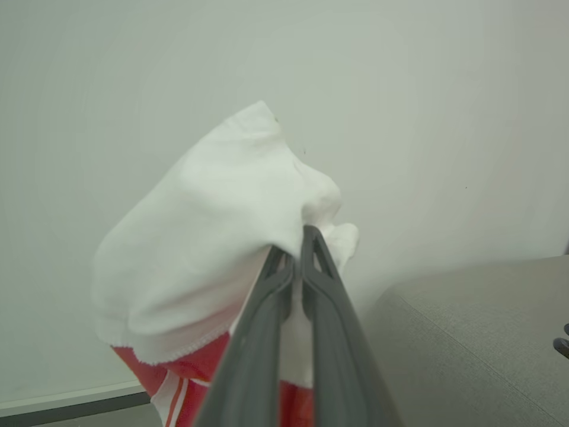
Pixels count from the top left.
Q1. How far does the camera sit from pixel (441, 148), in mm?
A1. Approximately 739 mm.

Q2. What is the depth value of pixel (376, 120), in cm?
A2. It's 64.6 cm away.

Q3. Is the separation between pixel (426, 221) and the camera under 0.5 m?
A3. No

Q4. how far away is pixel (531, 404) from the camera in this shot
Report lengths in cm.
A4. 37.0 cm or so.

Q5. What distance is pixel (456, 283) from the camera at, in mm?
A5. Looks like 641 mm.

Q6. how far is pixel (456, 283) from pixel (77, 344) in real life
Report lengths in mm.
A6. I get 808 mm.

